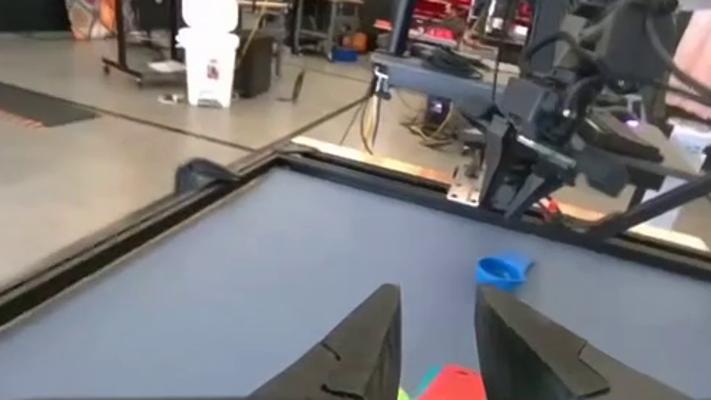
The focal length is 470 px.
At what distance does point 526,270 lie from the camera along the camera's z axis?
54.1cm

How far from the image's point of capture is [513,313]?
84 mm

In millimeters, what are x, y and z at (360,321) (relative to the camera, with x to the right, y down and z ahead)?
(1, 22, 82)

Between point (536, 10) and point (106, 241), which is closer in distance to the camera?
point (106, 241)

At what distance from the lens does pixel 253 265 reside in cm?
47.7

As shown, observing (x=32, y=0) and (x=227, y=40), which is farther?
(x=32, y=0)

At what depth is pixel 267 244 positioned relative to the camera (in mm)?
520

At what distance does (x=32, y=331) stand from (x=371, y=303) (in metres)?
0.368

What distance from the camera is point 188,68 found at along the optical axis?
3842 mm

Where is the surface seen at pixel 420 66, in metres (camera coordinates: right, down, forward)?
(0.155, -0.312, 1.095)

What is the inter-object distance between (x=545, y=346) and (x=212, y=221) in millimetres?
518

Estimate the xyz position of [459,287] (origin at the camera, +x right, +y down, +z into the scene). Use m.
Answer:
(0.114, 0.095, 0.495)

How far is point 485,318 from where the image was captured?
91mm

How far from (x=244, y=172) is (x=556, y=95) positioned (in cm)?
41.8

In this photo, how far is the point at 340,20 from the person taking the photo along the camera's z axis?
17.379ft

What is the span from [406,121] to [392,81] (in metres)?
2.950

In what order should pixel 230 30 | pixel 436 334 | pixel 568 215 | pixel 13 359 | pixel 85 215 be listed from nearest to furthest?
pixel 13 359 → pixel 436 334 → pixel 568 215 → pixel 85 215 → pixel 230 30

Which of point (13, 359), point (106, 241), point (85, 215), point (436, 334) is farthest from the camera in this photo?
point (85, 215)

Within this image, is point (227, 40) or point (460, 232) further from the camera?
point (227, 40)

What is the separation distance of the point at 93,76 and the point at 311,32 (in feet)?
7.459

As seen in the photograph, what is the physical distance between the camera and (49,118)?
3.154 m

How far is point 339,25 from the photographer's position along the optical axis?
5314 mm

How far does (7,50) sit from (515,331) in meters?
5.620
